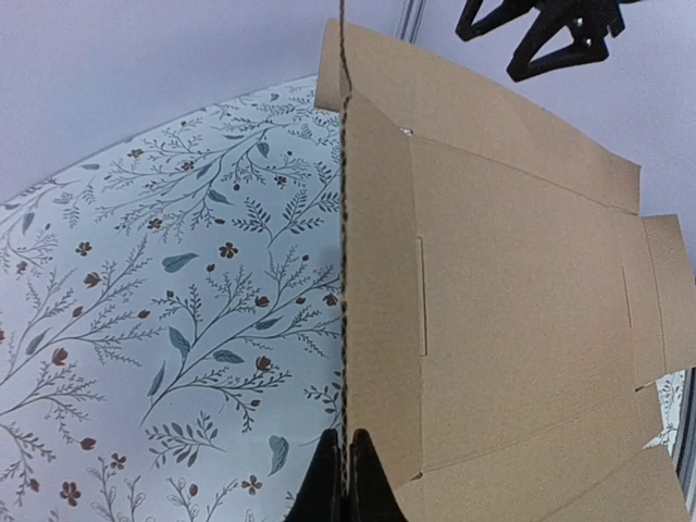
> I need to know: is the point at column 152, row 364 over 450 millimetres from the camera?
no
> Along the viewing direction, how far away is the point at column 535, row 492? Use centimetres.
~16.8 centimetres
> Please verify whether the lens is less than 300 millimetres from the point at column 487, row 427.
yes
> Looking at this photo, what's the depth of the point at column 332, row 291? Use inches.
~12.1 inches
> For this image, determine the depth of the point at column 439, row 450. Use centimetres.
~16.0 centimetres
